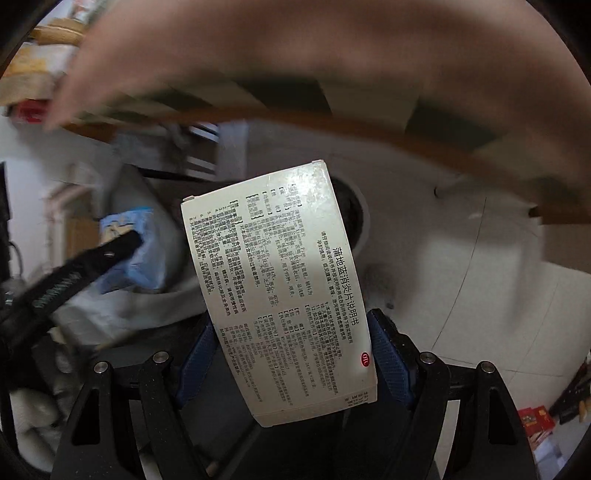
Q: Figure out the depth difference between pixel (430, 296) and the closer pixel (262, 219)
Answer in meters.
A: 0.608 m
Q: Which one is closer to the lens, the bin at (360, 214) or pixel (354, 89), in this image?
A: pixel (354, 89)
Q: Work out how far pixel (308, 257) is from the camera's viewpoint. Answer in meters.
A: 0.104 m
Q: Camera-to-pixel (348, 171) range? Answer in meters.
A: 0.752 m
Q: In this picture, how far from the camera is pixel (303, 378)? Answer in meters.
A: 0.105 m
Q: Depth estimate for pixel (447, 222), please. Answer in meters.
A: 0.663 m
